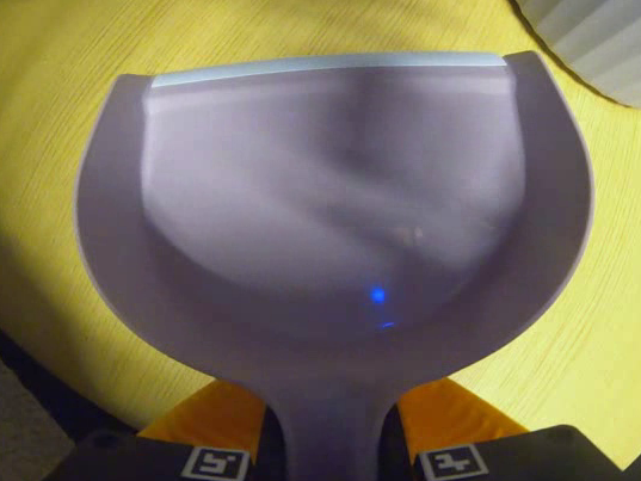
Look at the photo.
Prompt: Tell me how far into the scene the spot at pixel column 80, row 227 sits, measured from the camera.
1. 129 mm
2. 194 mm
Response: 1. 129 mm

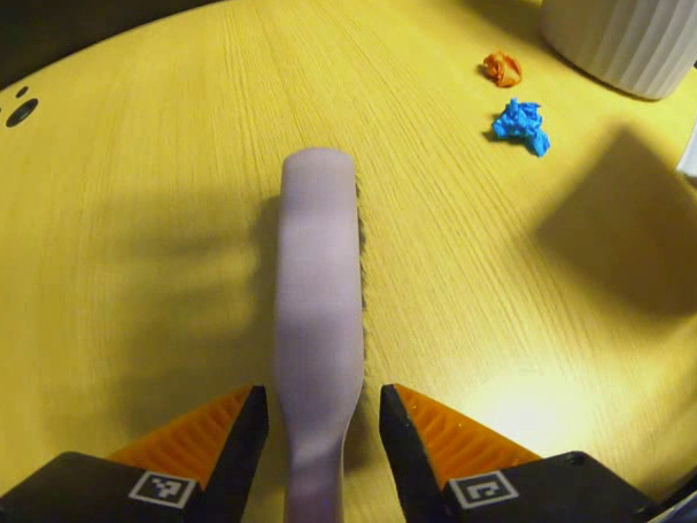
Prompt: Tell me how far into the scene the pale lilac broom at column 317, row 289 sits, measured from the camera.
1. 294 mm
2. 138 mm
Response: 2. 138 mm

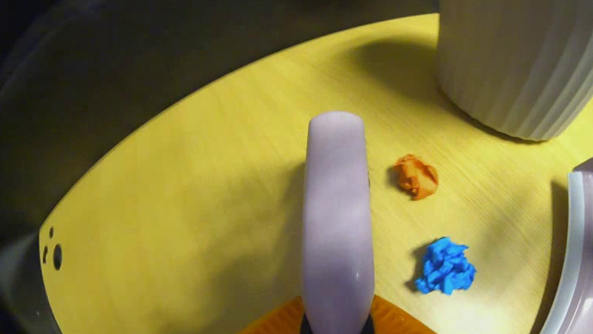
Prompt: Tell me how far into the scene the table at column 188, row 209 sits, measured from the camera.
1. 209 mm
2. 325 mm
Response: 1. 209 mm

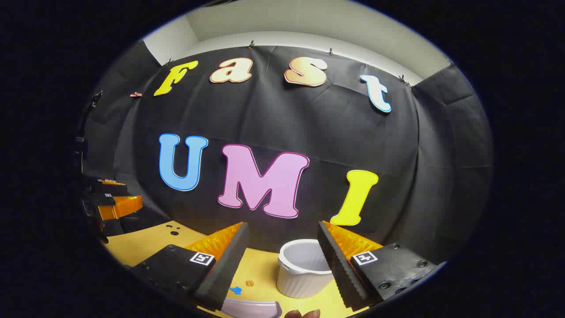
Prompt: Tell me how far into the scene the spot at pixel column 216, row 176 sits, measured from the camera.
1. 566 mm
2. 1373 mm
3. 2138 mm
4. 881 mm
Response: 1. 566 mm

